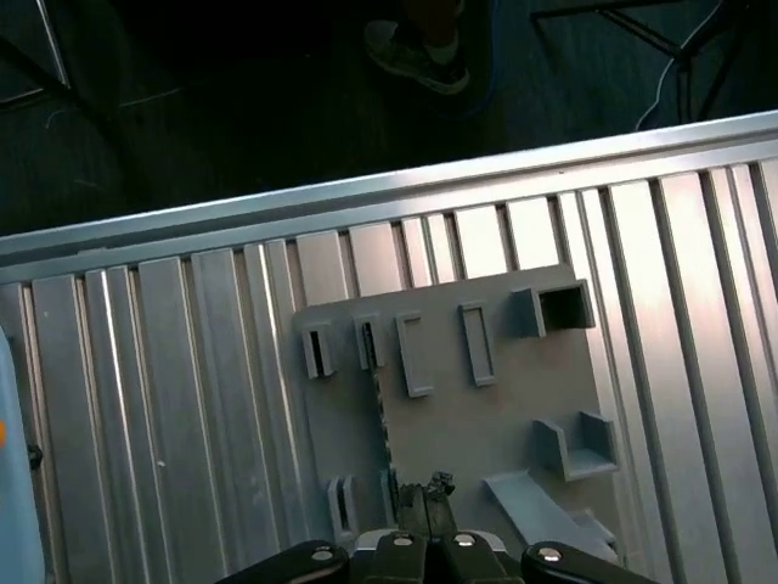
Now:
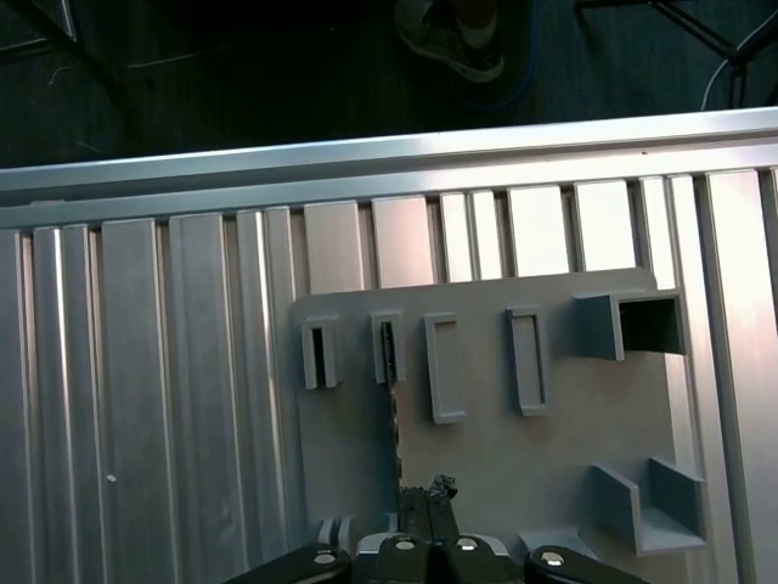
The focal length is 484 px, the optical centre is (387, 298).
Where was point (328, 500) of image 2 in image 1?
[333, 464]
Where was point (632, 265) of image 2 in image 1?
[556, 262]
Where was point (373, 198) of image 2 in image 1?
[350, 227]
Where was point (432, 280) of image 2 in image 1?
[400, 287]
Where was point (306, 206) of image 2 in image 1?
[298, 237]
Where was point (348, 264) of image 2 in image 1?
[333, 280]
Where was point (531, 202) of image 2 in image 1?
[473, 220]
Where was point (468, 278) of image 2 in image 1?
[429, 282]
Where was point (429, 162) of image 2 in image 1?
[390, 195]
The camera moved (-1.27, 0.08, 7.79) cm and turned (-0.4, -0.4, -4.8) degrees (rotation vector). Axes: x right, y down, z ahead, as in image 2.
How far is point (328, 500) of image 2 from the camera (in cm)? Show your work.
In image 1: (333, 464)
Lens distortion: small
Corrected for the turn = (333, 464) rotated by (0.4, 0.4, 4.8) degrees = (323, 455)
Shift in y = 455 - 500 = -45 px
Pixels from centre = 455 - 298 = 157 px
Depth = (focal length * move down - pixels from centre * move ahead) / shift = (484 * 0.08 - 157 * 7.79) / (-45) = (38.72 - 1223.03) / (-45) = -1184.31 / (-45) = 26.3 cm
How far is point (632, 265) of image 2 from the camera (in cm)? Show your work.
In image 1: (556, 262)
Lens distortion: small
Corrected for the turn = (556, 262) rotated by (0.4, 0.4, 4.8) degrees = (562, 273)
Shift in x = 562 - 632 = -70 px
Pixels from centre = 562 - 387 = 175 px
Depth = (focal length * move right - pixels from centre * move ahead) / shift = (484 * (-1.27) - 175 * 7.79) / (-70) = (-614.68 - 1363.25) / (-70) = -1977.93 / (-70) = 28.3 cm
